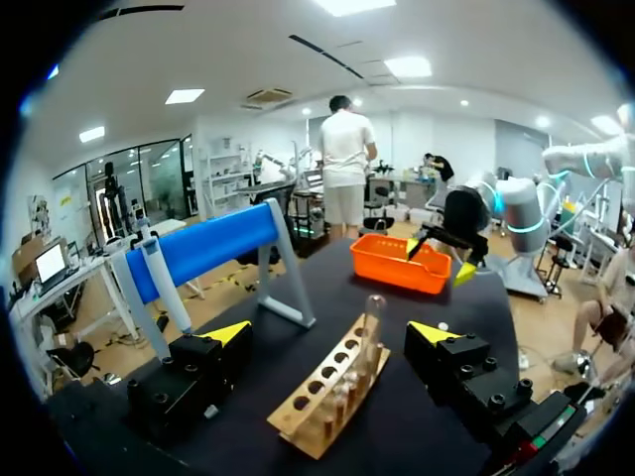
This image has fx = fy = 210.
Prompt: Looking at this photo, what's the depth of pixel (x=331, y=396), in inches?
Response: 8.6in

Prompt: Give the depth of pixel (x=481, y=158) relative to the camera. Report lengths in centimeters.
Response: 352.5cm

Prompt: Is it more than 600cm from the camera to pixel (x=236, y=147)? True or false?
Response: False

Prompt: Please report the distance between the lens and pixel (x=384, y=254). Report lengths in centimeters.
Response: 70.2cm

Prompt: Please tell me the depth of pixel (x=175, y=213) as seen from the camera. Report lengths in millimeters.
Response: 4451mm

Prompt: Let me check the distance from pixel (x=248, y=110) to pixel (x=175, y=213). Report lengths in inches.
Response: 126.7in

